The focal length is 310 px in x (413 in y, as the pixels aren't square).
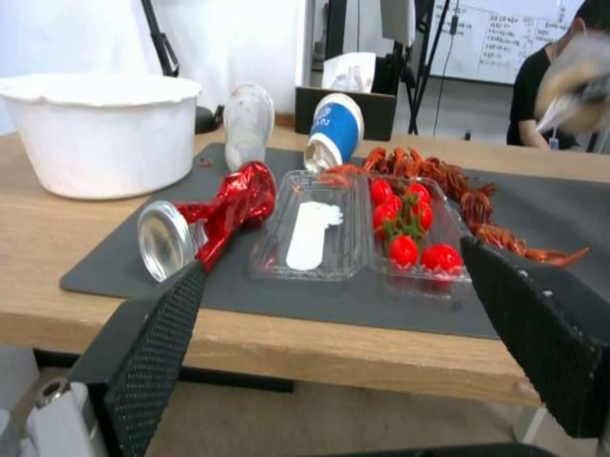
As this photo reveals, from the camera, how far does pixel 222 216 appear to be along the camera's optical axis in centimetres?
29.5

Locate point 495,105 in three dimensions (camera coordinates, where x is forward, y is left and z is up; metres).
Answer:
(2.615, -1.640, 0.809)

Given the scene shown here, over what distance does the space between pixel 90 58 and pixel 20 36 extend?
176 millimetres

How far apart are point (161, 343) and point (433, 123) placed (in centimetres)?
295.2

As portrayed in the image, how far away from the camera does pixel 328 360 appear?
0.752 feet

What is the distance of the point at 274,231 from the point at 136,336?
10.45 inches

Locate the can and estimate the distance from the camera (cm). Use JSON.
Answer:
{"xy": [210, 216], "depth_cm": 28.0}

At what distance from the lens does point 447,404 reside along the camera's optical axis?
1.145 m

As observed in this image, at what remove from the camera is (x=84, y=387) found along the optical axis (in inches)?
2.49

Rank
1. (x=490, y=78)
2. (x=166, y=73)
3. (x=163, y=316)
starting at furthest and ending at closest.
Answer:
1. (x=490, y=78)
2. (x=166, y=73)
3. (x=163, y=316)

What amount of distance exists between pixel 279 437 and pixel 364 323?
2.963 feet

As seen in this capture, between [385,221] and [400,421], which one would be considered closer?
[385,221]

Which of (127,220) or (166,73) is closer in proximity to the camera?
(127,220)

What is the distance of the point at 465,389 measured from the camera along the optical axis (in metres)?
0.224

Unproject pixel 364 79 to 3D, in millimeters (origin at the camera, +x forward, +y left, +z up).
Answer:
(720, -142, 267)

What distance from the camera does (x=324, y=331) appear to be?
0.797ft

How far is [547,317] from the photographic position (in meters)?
0.076

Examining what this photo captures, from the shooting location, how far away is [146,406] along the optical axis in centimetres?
7.7
